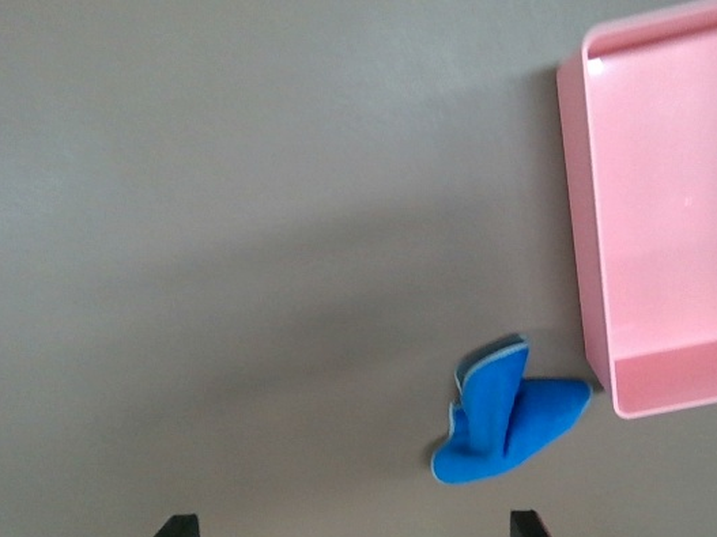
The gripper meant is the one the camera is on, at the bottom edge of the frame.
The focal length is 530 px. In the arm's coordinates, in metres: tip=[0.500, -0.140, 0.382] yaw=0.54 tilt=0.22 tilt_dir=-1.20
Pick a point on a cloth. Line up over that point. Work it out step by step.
Cloth: pixel (505, 423)
Where the gripper would land: (391, 261)
Offset right in the picture ≈ 0.109 m
Offset up in the picture ≈ -0.142 m
Picture right, in the arm's axes = (cos(yaw), sin(yaw)) = (cos(0.54), sin(0.54)) = (0.858, 0.514)
Picture up, in the arm's axes = (-sin(yaw), cos(yaw)) = (-0.514, 0.858)
Move = offset right × picture right + offset up × picture up = 0.109 × (0.858, 0.514) + (-0.142) × (-0.514, 0.858) = (0.167, -0.066) m
New position = tip + move = (0.500, -0.140) + (0.167, -0.066) = (0.667, -0.206) m
Distance to move = √(0.167² + (-0.066)²) = 0.180 m
Already lined up (within 0.02 m)? 0.180 ≥ 0.02, so no
